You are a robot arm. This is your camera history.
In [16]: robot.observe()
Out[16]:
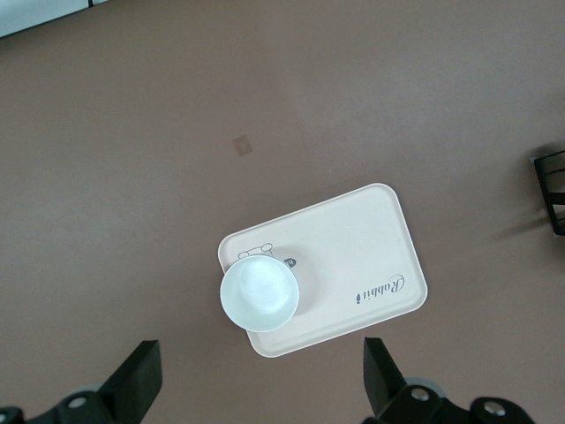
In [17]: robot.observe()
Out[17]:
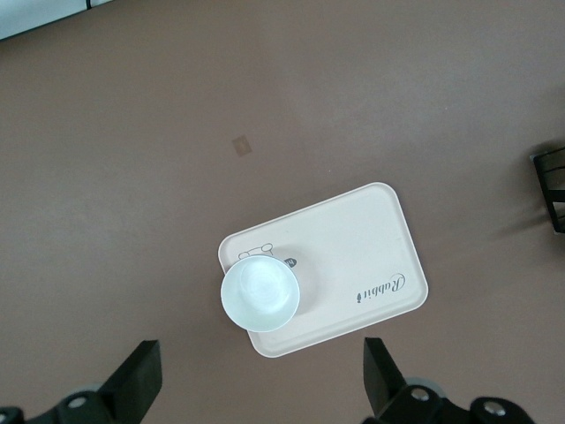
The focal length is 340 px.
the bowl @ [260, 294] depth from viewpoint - 55 cm
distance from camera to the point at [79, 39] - 55 cm
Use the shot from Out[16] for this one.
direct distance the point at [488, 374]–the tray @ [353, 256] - 31 cm
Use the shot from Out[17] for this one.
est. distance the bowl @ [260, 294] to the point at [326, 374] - 18 cm
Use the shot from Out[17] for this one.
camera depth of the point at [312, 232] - 56 cm
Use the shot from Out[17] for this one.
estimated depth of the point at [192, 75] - 55 cm
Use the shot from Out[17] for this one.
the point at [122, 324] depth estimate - 58 cm
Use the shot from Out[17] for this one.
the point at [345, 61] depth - 54 cm
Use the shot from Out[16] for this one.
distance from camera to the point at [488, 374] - 57 cm
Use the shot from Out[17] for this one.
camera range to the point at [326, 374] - 58 cm
